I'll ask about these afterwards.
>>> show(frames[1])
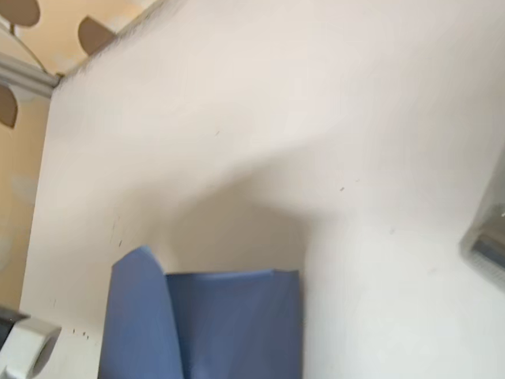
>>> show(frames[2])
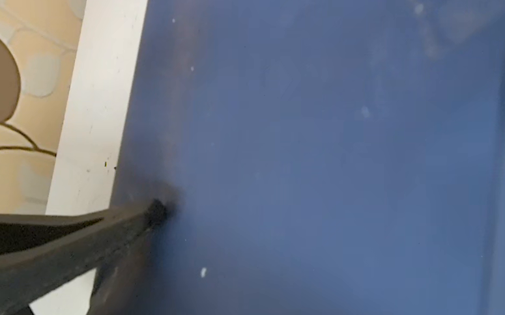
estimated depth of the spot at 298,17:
3.3 in.
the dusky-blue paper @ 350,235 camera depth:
2.4 in.
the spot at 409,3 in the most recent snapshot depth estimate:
2.5 in.
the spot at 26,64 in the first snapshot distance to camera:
29.9 in.
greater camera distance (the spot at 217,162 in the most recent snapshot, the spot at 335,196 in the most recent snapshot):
The spot at 217,162 in the most recent snapshot.
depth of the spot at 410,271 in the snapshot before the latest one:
8.0 in.
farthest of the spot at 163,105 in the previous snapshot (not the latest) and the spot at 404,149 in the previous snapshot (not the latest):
The spot at 163,105 in the previous snapshot (not the latest).
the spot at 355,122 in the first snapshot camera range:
10.0 in.
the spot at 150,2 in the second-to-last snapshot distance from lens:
22.1 in.
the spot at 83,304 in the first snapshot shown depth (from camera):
19.5 in.
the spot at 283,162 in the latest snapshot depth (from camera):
3.1 in.
